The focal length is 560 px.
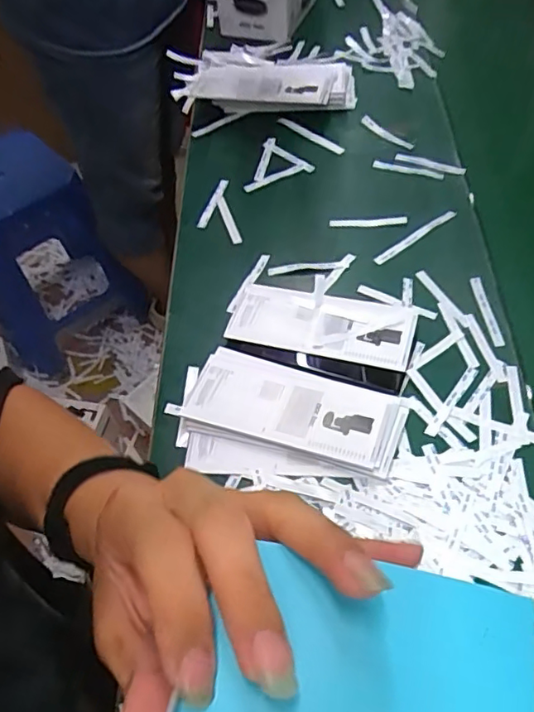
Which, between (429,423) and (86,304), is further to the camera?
(86,304)

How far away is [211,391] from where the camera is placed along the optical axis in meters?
0.530

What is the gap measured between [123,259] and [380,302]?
96.3 cm

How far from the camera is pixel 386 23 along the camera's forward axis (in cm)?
96.6

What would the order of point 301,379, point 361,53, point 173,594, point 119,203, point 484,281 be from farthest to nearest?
point 119,203, point 361,53, point 484,281, point 301,379, point 173,594

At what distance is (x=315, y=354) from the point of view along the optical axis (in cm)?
55.1

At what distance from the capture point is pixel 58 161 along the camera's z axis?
1.370 meters

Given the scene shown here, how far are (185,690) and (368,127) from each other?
2.515 feet

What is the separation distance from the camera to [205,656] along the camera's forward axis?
160mm

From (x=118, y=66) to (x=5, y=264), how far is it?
0.509 metres

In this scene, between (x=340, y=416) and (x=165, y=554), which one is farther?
(x=340, y=416)

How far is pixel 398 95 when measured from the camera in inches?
34.24

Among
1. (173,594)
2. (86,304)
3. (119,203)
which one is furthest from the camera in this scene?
(86,304)

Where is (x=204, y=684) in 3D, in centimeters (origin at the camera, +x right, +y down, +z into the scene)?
(-1.8, 10.0, 15.7)

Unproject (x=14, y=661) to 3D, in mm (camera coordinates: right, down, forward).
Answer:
(-142, 175, 301)

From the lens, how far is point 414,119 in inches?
32.63

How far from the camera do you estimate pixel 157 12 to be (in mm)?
992

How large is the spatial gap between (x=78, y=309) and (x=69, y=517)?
1518 millimetres

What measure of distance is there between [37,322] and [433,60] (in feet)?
3.425

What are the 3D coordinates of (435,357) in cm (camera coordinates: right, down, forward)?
(16.5, 0.7, 54.6)

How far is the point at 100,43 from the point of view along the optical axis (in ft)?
3.234

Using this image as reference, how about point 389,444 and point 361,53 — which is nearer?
point 389,444

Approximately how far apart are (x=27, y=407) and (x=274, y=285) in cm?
30.1
